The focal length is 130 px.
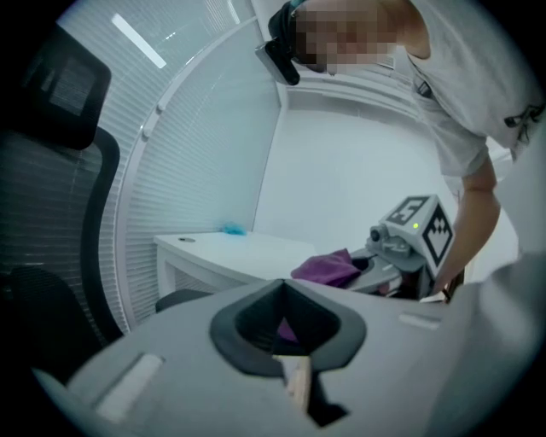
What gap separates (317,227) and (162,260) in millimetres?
1169

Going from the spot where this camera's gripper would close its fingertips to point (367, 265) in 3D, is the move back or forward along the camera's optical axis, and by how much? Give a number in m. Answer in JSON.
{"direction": "forward", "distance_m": 0.042}

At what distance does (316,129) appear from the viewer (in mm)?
1352

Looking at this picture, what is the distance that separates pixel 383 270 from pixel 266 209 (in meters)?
1.188

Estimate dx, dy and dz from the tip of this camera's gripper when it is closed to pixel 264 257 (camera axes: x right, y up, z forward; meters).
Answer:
(-0.042, -0.089, 0.339)

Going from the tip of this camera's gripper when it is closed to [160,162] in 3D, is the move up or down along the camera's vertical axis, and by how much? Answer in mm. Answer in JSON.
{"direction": "up", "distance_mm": 246}

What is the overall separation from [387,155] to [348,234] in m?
1.147

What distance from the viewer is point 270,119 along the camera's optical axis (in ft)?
3.606

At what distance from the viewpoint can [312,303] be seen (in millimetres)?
71

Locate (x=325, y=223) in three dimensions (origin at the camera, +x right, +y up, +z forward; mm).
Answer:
(493, -51, 1190)

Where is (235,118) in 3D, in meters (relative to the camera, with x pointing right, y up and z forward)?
(-0.234, 0.607, 0.647)

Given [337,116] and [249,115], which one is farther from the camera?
[337,116]

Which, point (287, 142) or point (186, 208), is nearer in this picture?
point (186, 208)

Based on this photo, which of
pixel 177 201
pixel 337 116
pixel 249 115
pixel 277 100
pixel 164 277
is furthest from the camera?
pixel 337 116

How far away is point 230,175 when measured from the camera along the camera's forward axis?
2.447ft

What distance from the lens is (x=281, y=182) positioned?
130.0 centimetres

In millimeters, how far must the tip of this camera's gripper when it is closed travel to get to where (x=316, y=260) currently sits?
68

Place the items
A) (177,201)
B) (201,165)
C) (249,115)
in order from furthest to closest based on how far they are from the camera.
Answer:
(249,115) > (201,165) > (177,201)

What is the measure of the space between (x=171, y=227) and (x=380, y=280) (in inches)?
24.43

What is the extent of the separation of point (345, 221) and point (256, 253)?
1.037 metres

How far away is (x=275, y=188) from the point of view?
1.297m

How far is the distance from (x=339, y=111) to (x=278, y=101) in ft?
2.901

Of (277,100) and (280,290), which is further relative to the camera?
(277,100)

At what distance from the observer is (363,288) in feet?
0.368

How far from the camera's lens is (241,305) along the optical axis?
0.220ft

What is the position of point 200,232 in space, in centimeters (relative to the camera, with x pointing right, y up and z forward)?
(-37.2, -7.4, 59.5)

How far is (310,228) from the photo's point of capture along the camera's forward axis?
1203mm
